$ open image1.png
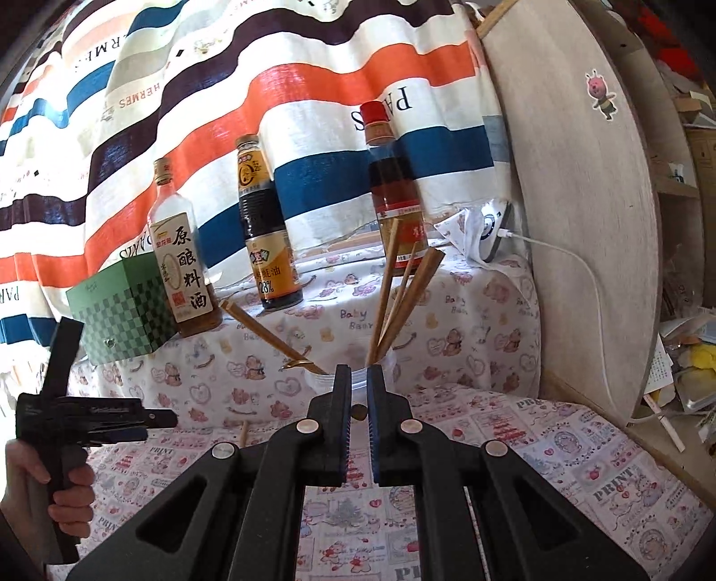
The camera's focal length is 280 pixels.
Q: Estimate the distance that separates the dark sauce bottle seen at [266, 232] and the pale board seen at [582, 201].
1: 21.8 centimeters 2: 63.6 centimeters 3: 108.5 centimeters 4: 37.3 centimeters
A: 4: 37.3 centimeters
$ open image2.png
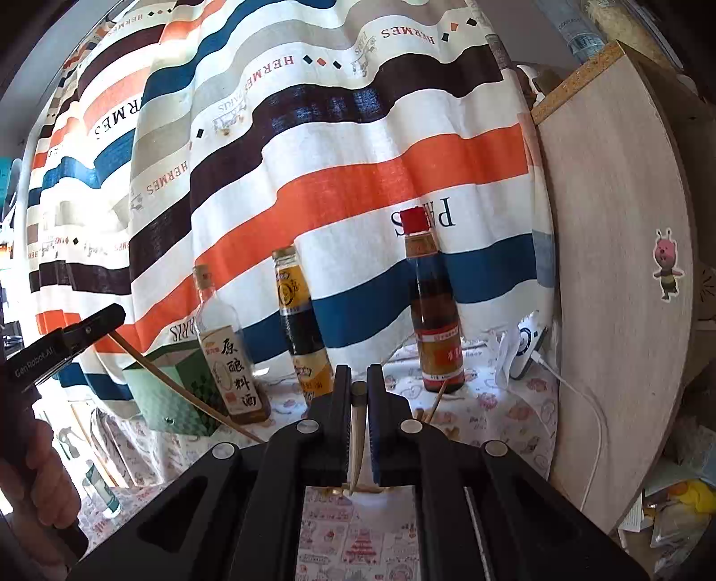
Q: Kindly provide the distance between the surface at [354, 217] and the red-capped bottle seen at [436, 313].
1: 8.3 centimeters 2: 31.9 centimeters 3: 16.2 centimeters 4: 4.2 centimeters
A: 3: 16.2 centimeters
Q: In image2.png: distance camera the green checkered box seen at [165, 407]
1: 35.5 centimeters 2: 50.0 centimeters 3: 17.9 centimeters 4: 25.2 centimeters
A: 1: 35.5 centimeters
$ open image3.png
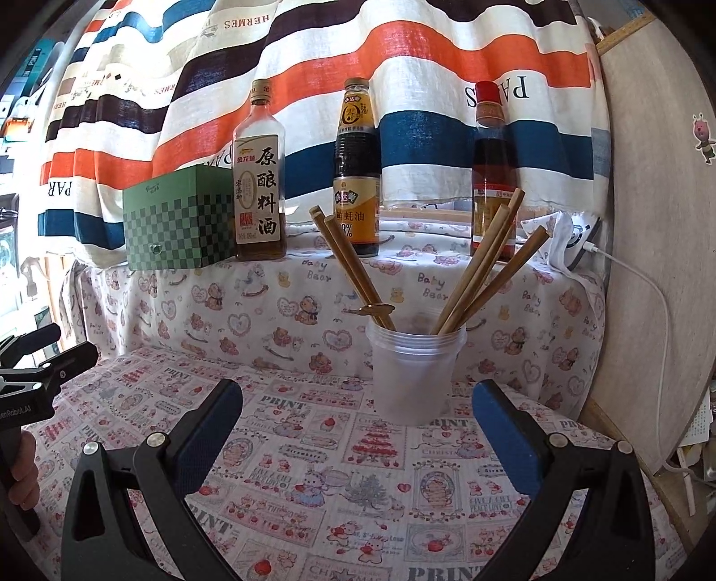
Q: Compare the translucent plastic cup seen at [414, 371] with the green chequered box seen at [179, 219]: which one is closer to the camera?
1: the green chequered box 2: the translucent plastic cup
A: 2: the translucent plastic cup
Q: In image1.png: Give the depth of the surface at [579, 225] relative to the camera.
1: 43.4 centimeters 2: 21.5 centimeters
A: 2: 21.5 centimeters
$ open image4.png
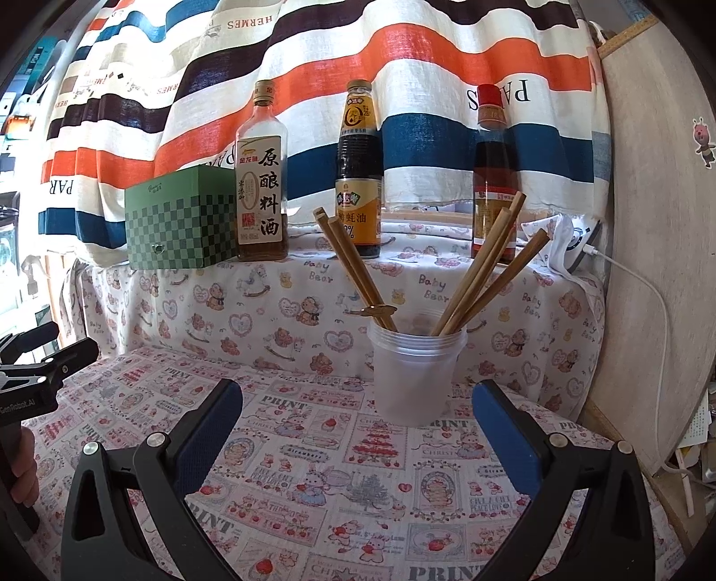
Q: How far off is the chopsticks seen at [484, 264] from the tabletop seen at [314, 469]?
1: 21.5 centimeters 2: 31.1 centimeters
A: 1: 21.5 centimeters
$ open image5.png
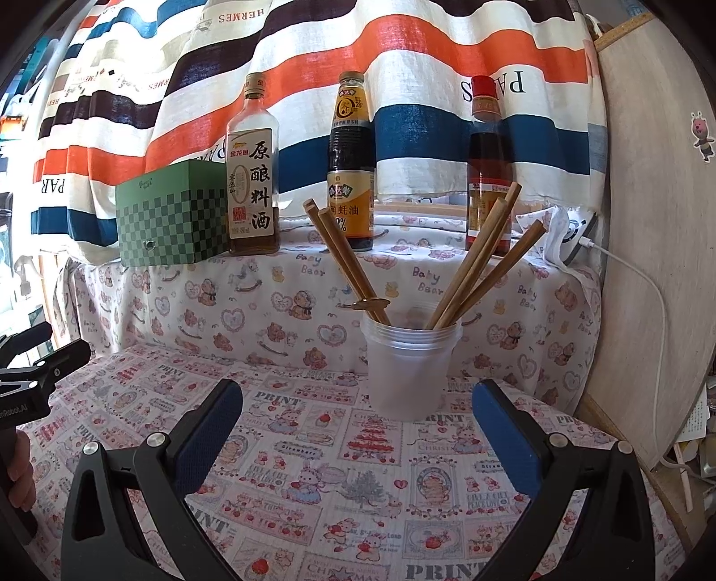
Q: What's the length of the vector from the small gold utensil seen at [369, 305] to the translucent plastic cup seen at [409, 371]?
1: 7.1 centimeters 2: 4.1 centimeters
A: 1: 7.1 centimeters
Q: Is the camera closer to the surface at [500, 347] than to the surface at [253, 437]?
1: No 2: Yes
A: 1: No
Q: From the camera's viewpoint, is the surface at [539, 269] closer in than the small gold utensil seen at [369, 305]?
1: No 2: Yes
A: 1: No
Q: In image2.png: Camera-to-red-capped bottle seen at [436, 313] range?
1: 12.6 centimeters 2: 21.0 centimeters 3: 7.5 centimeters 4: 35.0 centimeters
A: 4: 35.0 centimeters
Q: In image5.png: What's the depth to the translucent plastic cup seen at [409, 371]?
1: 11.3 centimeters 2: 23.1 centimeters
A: 2: 23.1 centimeters
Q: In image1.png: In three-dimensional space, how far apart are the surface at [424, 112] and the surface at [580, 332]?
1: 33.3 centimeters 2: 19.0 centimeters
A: 1: 33.3 centimeters
